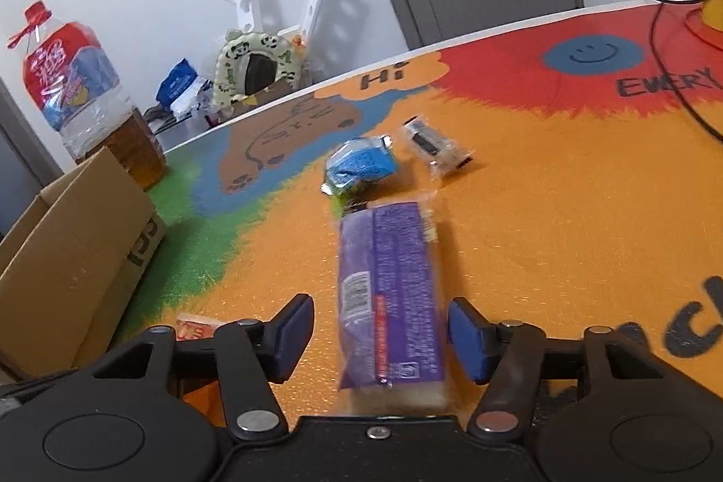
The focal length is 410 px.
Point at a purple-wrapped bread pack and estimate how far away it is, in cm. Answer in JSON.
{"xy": [392, 337], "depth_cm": 13.4}
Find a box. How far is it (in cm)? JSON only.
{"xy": [56, 286], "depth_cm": 21.0}
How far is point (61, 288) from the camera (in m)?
0.213
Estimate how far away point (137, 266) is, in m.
0.292
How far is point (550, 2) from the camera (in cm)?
160.5
